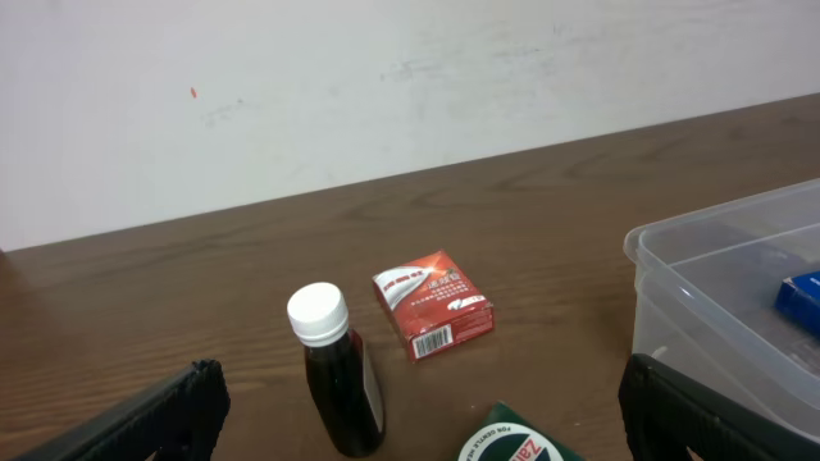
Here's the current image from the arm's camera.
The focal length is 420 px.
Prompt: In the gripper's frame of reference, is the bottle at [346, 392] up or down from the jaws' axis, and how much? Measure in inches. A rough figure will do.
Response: 4 in down

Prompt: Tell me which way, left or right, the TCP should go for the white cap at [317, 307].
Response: left

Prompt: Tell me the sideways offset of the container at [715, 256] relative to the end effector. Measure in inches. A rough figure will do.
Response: 8 in right

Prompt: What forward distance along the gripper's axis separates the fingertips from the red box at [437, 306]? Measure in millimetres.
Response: about 189 mm

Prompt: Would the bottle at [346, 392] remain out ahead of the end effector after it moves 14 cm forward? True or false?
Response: false

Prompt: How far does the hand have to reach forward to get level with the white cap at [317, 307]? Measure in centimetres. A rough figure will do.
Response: about 11 cm

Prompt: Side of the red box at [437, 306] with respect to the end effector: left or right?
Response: right

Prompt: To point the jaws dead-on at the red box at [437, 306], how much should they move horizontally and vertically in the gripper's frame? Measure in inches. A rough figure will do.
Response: 1 in right, then 5 in down

